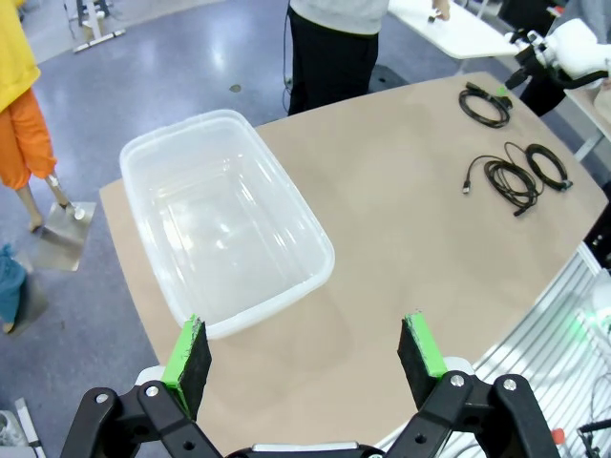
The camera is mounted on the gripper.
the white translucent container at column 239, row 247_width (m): 0.213
